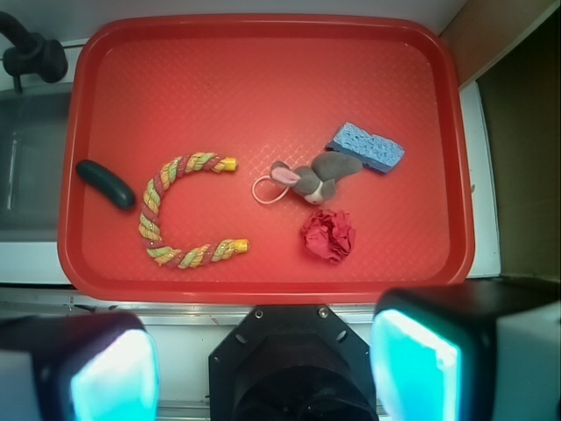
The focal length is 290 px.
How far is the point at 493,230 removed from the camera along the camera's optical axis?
11.55 inches

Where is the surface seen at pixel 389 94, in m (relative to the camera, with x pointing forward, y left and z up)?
(0.301, -0.130, 0.128)

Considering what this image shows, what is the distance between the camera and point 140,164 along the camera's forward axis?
29.0 cm

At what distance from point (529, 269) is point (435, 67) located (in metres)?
0.23

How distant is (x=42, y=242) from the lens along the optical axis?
285 millimetres

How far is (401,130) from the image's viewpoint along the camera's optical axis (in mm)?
298

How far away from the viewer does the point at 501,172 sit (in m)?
0.29

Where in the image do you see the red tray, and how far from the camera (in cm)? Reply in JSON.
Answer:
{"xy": [262, 62], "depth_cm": 30.1}

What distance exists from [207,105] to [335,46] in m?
0.15

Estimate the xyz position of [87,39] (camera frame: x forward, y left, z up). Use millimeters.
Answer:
(302, 201, 196)

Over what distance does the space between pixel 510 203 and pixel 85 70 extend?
46.4 cm

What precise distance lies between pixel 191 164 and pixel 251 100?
91mm

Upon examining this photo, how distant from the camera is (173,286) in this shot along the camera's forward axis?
0.27 m

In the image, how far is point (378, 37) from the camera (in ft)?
1.00

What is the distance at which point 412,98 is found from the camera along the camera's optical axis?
0.30 meters
